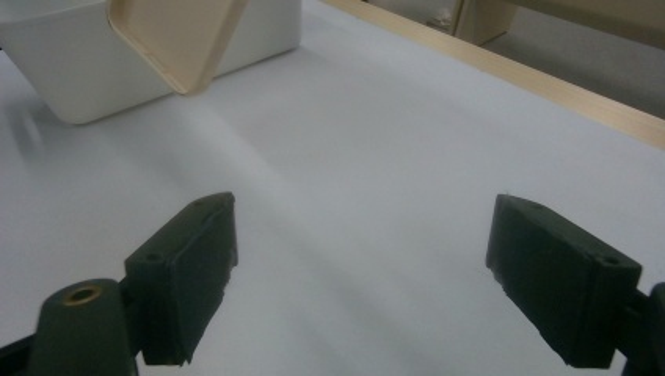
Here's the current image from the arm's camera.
The spot at 162,347 sits 6.7 centimetres from the camera.
Of the spot at 295,118 and the spot at 555,35, nearest the camera position is the spot at 295,118.
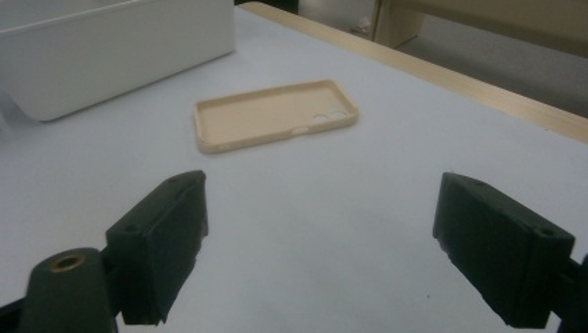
The spot at 401,167 sits 27.1 centimetres from the camera.
Of the spot at 290,194 and the spot at 384,300, nearest the camera position is the spot at 384,300.
